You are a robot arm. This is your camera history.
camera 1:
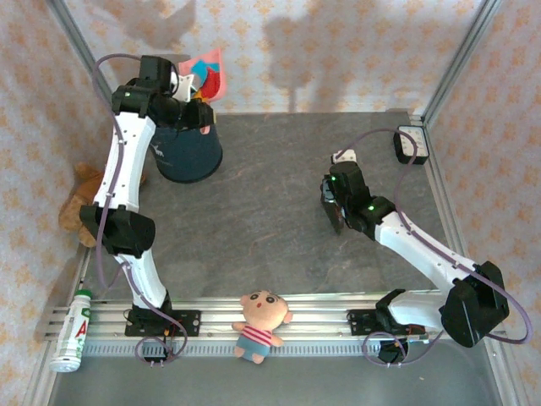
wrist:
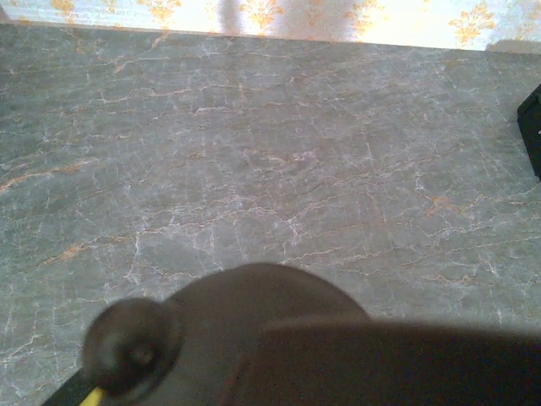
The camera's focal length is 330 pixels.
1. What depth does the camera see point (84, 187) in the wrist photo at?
33.8cm.
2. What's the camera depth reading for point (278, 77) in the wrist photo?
43.0cm.
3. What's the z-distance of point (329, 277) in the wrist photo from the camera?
29.4cm.
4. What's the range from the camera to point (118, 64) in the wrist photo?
43.8cm.
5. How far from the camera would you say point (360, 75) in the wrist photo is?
43.5cm.
